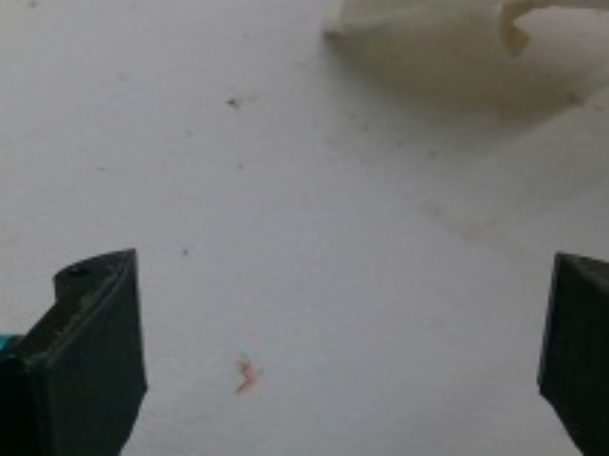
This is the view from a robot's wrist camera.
Find the depth of the point at (111, 122). (in millimeters) Tell me briefly.
=> It's about 267 millimetres away.
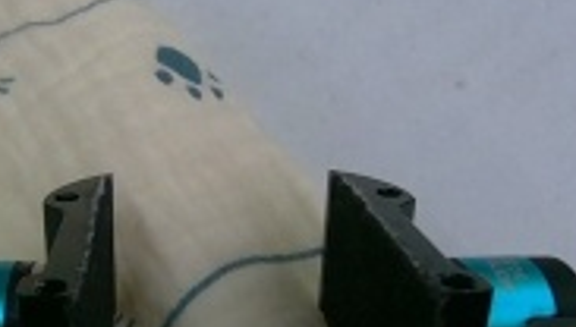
Find the depth of the point at (39, 246). (in millimeters) Tell me briefly.
=> It's about 98 millimetres away.
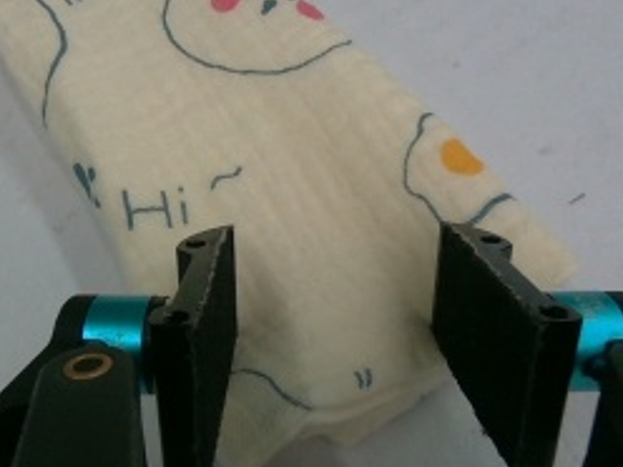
Find the depth of the point at (548, 325). (in millimeters) Tell me briefly.
=> It's about 67 millimetres away.
